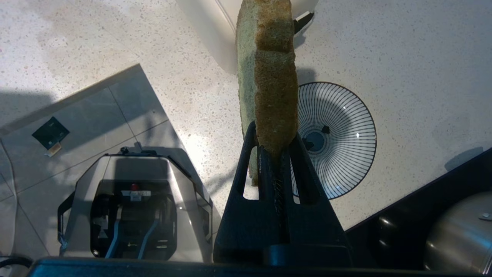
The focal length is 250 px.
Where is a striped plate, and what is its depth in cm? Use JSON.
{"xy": [337, 129], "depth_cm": 39.2}
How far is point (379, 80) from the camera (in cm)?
40.6
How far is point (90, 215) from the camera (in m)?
0.95
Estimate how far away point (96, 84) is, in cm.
36.7
